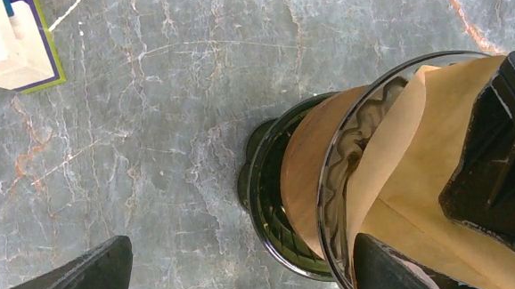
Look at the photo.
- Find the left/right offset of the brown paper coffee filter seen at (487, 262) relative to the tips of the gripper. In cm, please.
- right by 9.5 cm
